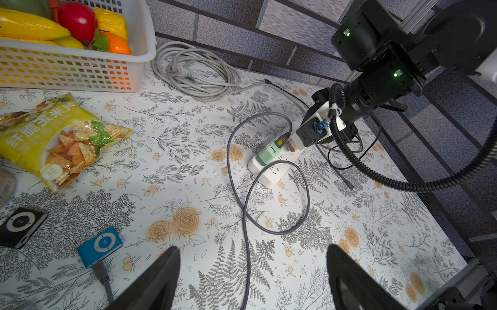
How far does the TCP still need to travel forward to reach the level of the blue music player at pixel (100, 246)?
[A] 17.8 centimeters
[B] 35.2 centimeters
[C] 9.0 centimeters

[C] 9.0 centimeters

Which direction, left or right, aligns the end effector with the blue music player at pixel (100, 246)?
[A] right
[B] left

[B] left

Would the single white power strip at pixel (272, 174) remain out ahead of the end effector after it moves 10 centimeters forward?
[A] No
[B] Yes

[B] Yes

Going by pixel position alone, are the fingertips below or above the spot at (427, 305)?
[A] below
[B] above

[B] above

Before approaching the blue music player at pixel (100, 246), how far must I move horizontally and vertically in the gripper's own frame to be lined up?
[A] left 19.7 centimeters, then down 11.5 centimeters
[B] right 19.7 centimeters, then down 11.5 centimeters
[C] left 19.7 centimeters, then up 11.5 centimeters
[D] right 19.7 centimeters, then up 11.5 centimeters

[A] left 19.7 centimeters, then down 11.5 centimeters

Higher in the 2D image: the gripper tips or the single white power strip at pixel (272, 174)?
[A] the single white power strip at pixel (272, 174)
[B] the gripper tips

[A] the single white power strip at pixel (272, 174)

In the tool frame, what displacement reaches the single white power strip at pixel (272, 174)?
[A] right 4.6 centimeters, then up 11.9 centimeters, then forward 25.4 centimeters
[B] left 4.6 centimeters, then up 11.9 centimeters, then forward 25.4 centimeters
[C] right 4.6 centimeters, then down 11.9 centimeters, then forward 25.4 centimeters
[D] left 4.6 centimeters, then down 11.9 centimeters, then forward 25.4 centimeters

[C] right 4.6 centimeters, then down 11.9 centimeters, then forward 25.4 centimeters

